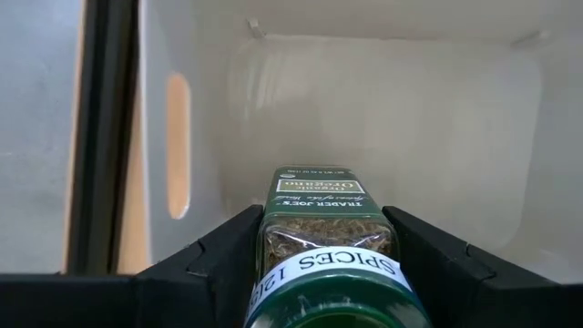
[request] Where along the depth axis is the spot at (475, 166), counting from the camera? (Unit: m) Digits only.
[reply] 0.173
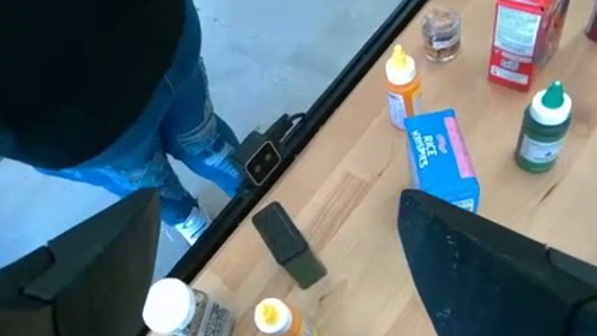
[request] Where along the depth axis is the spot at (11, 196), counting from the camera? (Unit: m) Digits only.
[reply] 1.786
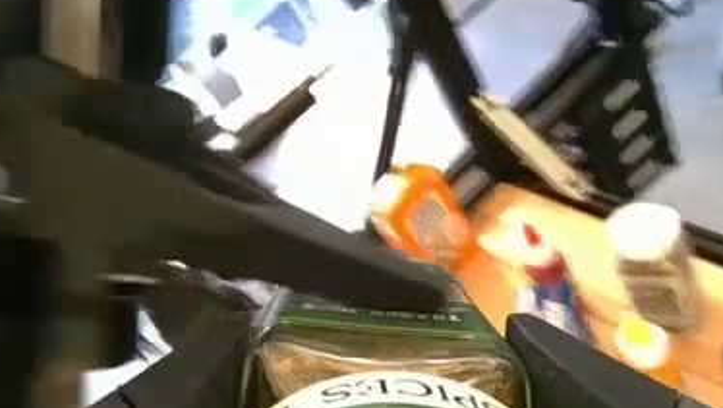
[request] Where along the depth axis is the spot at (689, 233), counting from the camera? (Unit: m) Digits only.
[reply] 0.571
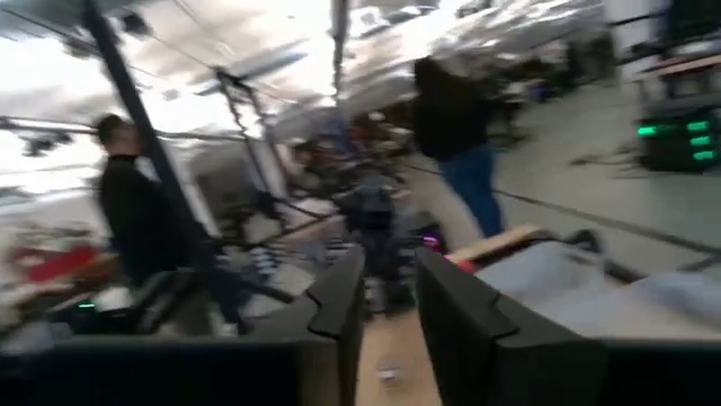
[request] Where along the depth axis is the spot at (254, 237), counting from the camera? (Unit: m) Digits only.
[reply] 2.329
